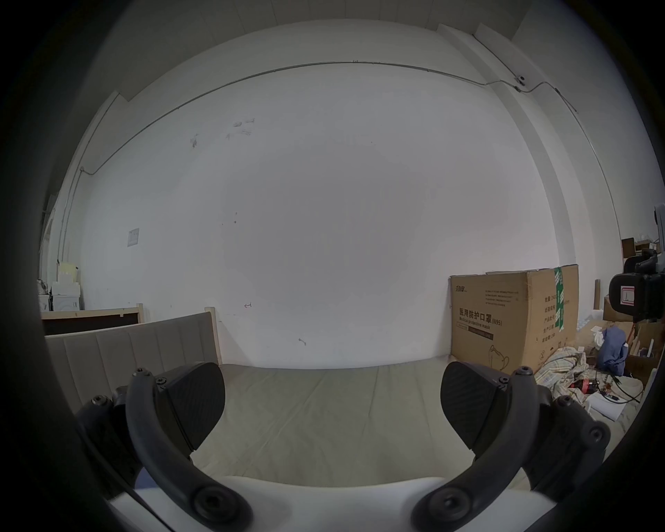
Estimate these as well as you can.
**Question:** distance camera pixel [302, 264]
**Answer:** 112.9 cm.

**Question:** Next, the distance between pixel [164, 321] and pixel [455, 165].
**Answer:** 201.8 cm.

**Question:** How far is pixel [302, 264] away from pixel [175, 212]?
**Answer:** 116.8 cm.

**Question:** distance from camera to pixel [222, 126]?
**Answer:** 125.4 cm.

**Question:** Does pixel [406, 355] appear deeper in the image than pixel [164, 321]? Yes or no?
**Answer:** Yes.

**Question:** Please determine how far apart pixel [417, 294] and pixel [222, 126] are.
**Answer:** 203.9 cm.

